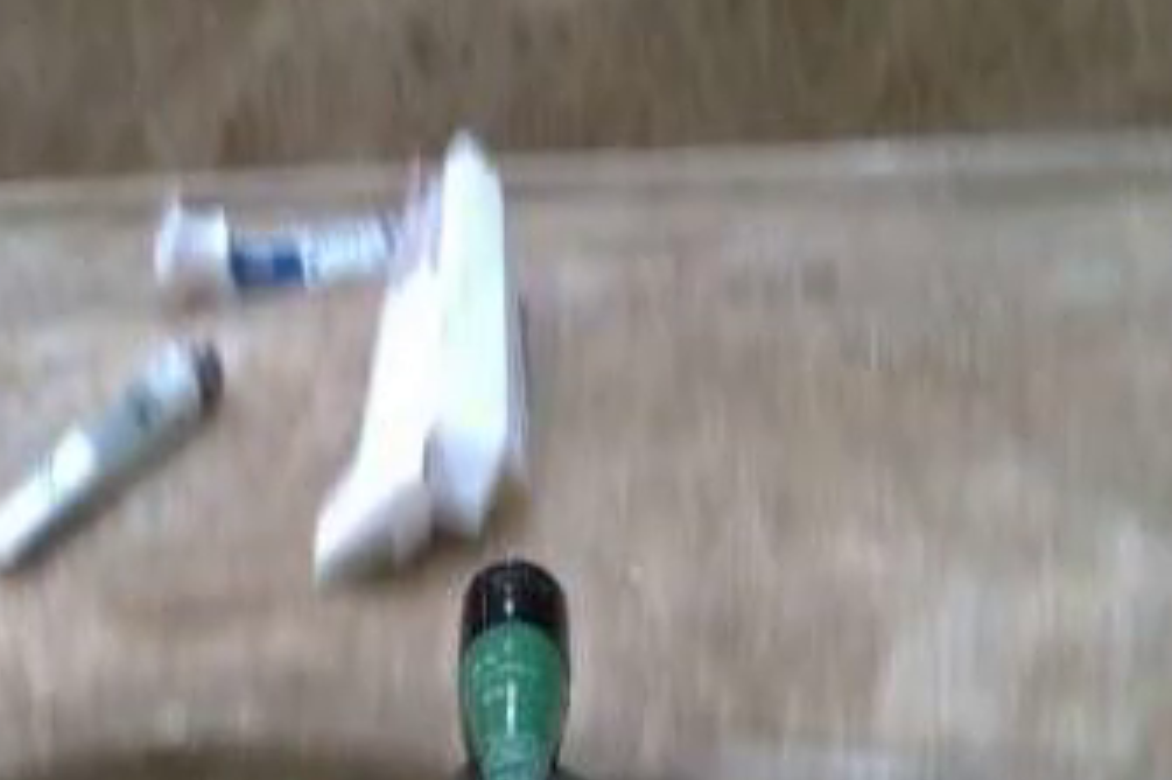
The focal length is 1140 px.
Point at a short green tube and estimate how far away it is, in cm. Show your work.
Pixel: (512, 743)
Edges: (467, 755), (558, 755)
Size in the image = 558 - 467 = 91 px
Physical size ~ 1.8 cm
Depth = focal length * physical size / size in the image = 1140 * 1.8 / 91 = 22.5 cm
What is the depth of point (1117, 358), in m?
0.408
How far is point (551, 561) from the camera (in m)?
0.367
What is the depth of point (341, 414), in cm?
46.4
